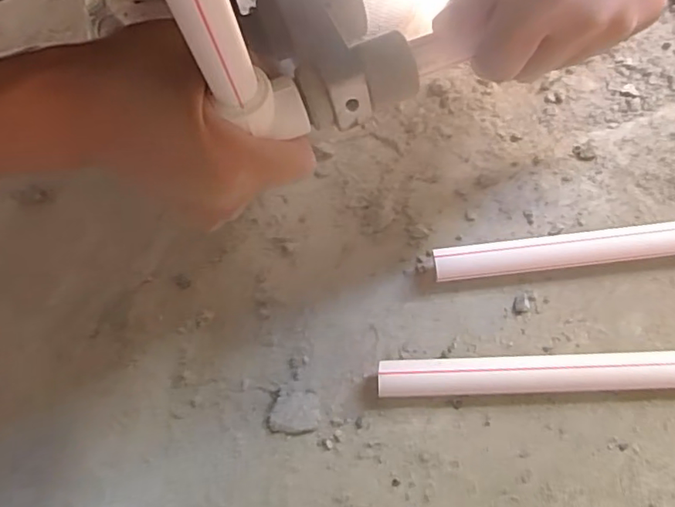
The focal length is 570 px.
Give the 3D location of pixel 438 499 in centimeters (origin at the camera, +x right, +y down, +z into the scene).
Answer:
(5.5, 13.2, 30.0)

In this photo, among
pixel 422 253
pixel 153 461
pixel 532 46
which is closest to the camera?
pixel 532 46

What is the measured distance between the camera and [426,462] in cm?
31.0

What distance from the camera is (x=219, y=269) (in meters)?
0.378

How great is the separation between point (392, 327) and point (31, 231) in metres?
0.255

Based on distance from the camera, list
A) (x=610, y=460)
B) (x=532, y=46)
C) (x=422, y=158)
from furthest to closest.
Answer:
1. (x=422, y=158)
2. (x=610, y=460)
3. (x=532, y=46)

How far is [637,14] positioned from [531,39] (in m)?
0.052

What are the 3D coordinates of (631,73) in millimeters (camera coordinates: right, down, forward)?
(229, -139, 420)

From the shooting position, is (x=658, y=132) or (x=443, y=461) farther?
(x=658, y=132)

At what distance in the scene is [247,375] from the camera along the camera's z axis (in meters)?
0.346

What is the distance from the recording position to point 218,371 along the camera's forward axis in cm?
35.0

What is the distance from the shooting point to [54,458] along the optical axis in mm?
338

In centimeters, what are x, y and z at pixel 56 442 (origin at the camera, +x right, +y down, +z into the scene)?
(-16.0, 10.9, 34.3)

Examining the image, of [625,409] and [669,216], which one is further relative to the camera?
[669,216]

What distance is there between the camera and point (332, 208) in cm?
39.3

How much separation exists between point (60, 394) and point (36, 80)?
0.189 meters

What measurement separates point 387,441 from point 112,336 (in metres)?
0.183

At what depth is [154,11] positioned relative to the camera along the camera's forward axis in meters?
0.412

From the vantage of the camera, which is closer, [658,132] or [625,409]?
[625,409]

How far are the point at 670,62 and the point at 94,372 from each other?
1.533ft

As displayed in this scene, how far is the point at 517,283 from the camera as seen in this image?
0.348 m

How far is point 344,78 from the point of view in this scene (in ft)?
0.866

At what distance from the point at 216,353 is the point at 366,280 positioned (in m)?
0.103
